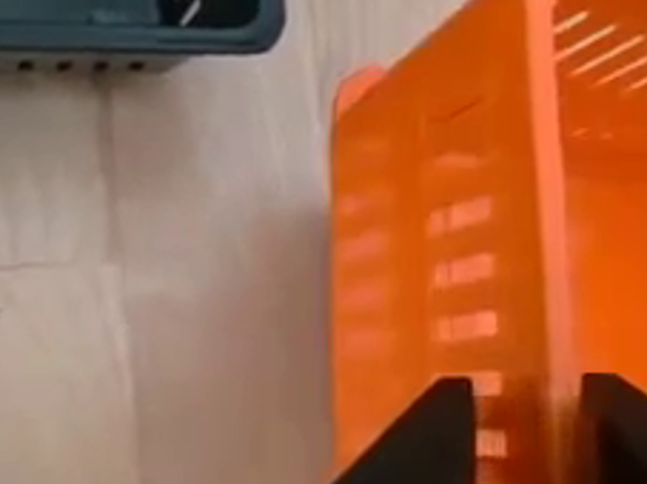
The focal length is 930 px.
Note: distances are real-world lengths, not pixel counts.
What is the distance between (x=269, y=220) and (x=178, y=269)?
2.2 centimetres

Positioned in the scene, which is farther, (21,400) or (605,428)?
(21,400)

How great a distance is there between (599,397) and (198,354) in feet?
0.371

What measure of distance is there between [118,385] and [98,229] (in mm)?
32

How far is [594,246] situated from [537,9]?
105mm

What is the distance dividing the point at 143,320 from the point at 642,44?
4.36 inches

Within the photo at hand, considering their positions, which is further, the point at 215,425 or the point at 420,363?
the point at 215,425

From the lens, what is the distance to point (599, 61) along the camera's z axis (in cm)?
15.7

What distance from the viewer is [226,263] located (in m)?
0.201

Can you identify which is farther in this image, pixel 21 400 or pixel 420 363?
pixel 21 400

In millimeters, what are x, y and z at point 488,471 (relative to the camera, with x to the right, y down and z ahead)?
(20, 28, 110)

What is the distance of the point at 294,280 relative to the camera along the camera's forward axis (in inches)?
8.03

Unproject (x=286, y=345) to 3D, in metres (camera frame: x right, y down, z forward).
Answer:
(-0.007, 0.022, 0.201)

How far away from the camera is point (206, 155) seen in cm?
20.4

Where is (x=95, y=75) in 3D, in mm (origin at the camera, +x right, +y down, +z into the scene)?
(-47, -35, 200)

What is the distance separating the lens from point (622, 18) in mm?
143

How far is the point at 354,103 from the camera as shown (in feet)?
0.520

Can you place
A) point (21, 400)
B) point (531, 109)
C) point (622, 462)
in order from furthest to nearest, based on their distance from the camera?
point (21, 400) → point (531, 109) → point (622, 462)

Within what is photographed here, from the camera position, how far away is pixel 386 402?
0.140 metres

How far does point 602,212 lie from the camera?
0.686 ft

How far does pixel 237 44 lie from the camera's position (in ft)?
0.499

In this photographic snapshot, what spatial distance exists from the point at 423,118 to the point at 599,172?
0.084 m

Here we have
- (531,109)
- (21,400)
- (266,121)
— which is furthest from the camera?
(266,121)
